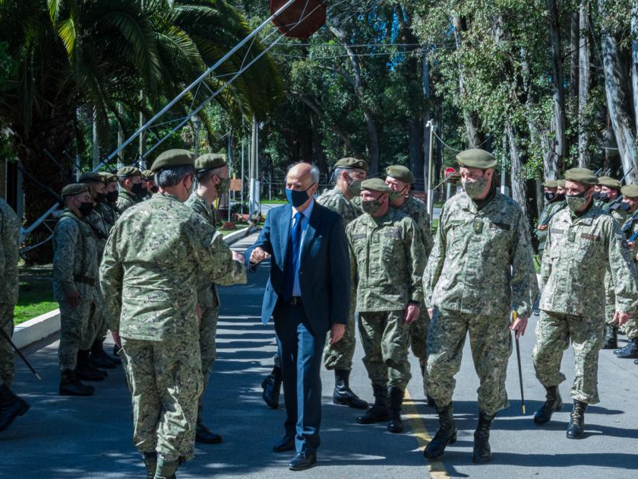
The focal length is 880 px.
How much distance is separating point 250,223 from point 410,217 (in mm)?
30293

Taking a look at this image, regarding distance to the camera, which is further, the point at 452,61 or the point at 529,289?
the point at 452,61

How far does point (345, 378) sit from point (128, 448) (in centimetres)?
224

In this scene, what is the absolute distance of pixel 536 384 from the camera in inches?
348

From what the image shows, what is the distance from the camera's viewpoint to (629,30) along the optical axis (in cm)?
1915

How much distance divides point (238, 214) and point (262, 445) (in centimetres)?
4153

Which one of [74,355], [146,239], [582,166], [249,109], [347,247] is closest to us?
[146,239]

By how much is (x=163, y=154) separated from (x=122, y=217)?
1.54 ft

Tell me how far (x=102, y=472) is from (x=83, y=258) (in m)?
2.88

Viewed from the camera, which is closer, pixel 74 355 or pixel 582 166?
pixel 74 355

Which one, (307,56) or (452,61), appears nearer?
(452,61)

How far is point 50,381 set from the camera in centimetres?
849

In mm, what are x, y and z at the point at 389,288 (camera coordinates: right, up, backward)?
(564, -393, -7040)

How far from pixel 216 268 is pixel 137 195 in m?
5.22

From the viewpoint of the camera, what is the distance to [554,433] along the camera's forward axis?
6932mm

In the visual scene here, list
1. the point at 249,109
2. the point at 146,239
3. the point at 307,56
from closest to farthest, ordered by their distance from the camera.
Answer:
the point at 146,239
the point at 249,109
the point at 307,56

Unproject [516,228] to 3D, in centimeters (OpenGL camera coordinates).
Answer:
(140, 8, -622)

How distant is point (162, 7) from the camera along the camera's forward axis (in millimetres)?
16356

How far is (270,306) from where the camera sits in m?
5.97

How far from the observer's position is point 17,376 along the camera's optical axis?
342 inches

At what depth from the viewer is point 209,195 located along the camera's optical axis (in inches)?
259

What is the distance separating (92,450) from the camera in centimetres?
626

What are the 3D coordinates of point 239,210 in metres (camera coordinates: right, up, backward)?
(-4.96, 1.78, -54.77)
